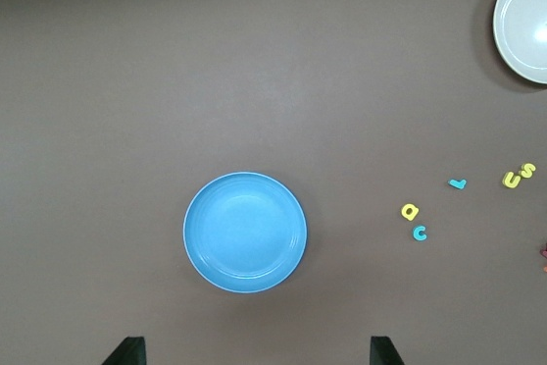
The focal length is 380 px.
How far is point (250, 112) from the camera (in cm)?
61.4
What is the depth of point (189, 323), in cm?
64.9
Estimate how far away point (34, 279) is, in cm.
63.5
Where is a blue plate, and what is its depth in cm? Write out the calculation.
Position in the image: (244, 231)
Endpoints: (183, 232), (306, 232)
Apparent span = 306 - 183 = 123 px
Physical span ≈ 19.8 cm
Depth = focal length × physical span / apparent span = 380 × 19.8 / 123 = 61.2 cm
